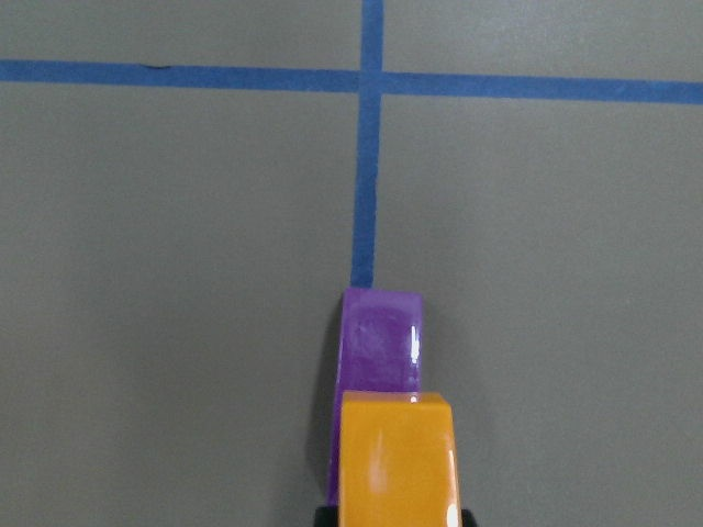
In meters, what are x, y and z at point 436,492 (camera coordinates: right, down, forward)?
(0.026, 0.070, 0.155)

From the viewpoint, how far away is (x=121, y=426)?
0.722ft

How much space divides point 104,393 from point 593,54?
26.1 centimetres

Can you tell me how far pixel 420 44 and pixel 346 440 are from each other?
170 mm

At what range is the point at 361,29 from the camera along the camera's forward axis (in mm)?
227

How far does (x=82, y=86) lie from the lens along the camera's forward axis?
8.95 inches

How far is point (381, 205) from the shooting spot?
8.78 inches

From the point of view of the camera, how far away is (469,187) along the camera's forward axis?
0.22 metres

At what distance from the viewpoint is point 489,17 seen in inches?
8.89

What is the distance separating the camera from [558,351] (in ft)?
0.72

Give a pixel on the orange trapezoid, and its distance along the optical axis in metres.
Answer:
(395, 457), 0.159 metres

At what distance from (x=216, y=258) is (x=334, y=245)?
0.170 feet

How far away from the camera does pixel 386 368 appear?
0.623 feet

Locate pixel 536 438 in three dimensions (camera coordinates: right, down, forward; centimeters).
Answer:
(7.9, 7.6, 21.7)

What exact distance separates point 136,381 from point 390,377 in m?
0.11
